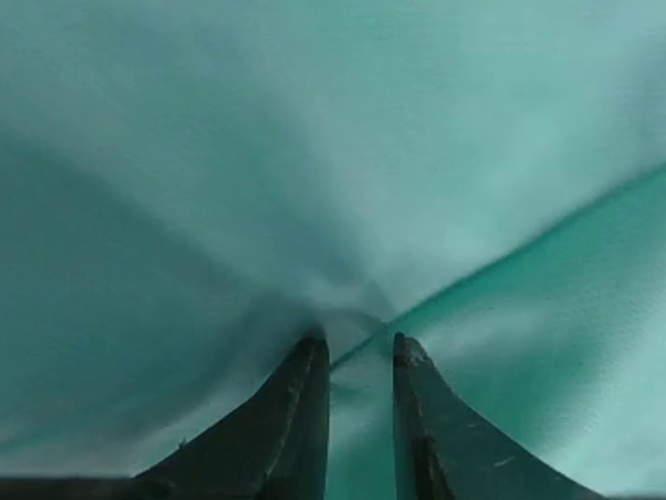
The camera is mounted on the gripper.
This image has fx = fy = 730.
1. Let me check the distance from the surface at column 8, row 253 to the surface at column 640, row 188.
roughly 130mm
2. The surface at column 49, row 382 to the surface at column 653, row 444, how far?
roughly 188mm
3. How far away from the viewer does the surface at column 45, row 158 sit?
roughly 112mm
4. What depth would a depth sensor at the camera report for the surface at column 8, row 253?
roughly 120mm
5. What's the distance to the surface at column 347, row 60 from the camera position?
roughly 118mm
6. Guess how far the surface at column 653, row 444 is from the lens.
roughly 233mm
